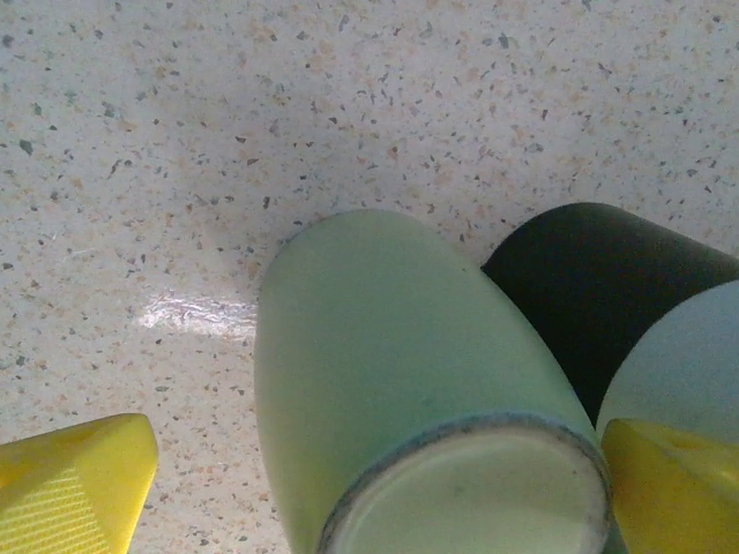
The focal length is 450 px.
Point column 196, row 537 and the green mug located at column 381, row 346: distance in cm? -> 17 cm
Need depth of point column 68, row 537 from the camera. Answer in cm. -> 7 cm
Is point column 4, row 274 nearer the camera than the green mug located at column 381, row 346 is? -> no
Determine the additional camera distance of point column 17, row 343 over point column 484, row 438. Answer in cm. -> 8 cm
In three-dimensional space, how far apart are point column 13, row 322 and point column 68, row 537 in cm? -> 11 cm
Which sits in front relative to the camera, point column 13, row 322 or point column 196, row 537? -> point column 13, row 322
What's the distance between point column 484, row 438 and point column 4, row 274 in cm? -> 16 cm
